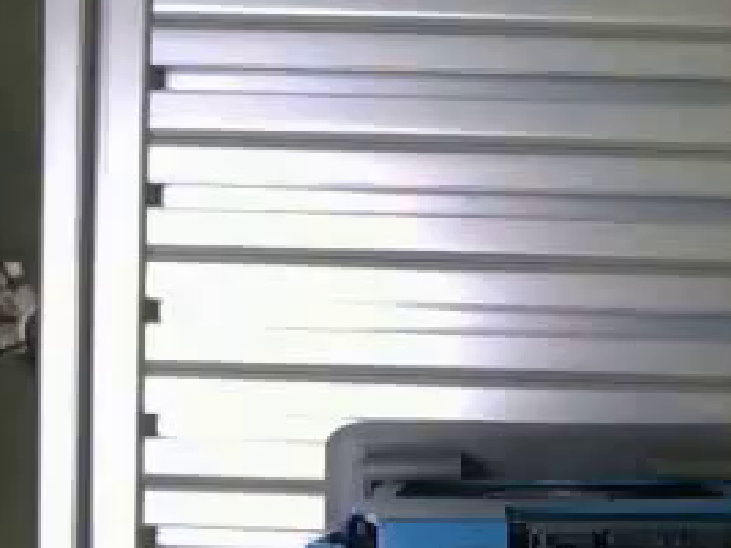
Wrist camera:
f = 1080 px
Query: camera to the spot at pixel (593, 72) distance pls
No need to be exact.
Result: Looks like 0.37 metres.
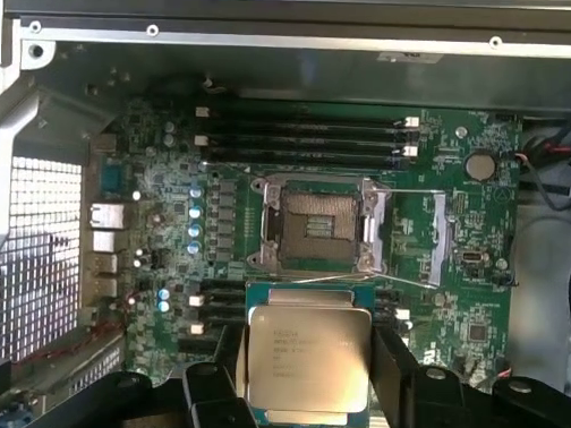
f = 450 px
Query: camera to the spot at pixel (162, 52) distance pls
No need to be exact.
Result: Looks like 0.24 metres.
